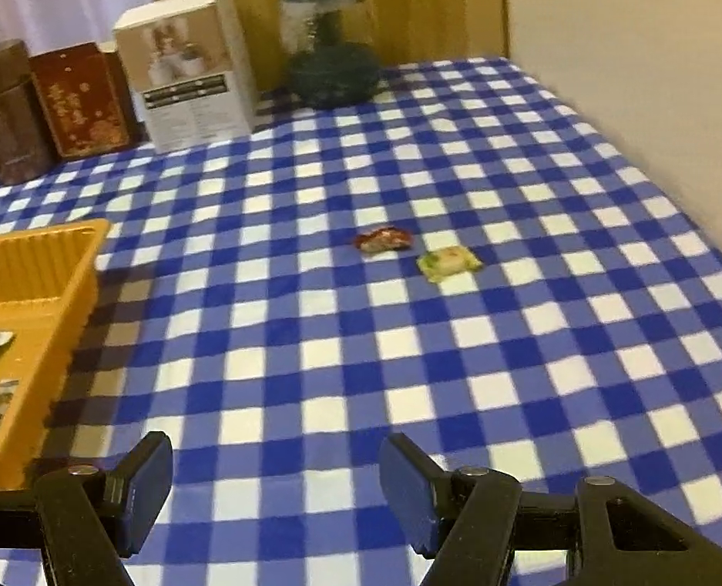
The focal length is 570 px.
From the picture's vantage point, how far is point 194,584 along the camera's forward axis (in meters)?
0.278

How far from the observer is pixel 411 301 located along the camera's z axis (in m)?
0.441

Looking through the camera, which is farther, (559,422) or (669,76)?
(669,76)

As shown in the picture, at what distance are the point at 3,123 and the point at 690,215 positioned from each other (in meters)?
0.841

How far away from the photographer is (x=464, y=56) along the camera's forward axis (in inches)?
33.18

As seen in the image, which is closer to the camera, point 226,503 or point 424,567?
point 424,567

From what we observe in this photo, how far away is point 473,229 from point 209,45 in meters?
0.386

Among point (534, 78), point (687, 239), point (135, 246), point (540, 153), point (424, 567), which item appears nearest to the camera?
point (424, 567)

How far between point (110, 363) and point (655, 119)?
557 mm

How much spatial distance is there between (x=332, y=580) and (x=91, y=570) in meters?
0.247

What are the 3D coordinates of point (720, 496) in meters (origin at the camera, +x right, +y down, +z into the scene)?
(0.218, 0.116, 0.279)

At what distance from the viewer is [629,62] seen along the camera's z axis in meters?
0.529

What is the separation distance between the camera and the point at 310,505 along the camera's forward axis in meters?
0.315

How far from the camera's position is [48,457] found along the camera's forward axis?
352 mm

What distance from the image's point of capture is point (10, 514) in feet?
0.238

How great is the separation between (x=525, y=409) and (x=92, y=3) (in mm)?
1647

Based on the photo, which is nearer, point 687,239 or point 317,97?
point 687,239

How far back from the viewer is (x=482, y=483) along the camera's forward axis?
91 millimetres

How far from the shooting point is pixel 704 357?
0.360 m

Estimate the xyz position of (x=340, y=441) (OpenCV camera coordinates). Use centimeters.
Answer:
(-1.1, 9.2, 34.8)

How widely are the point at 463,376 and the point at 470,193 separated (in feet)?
0.760

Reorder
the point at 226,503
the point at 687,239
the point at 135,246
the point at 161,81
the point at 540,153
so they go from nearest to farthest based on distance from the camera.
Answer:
1. the point at 226,503
2. the point at 687,239
3. the point at 135,246
4. the point at 540,153
5. the point at 161,81

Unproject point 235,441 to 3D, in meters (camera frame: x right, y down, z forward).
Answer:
(-0.079, 0.096, 0.355)
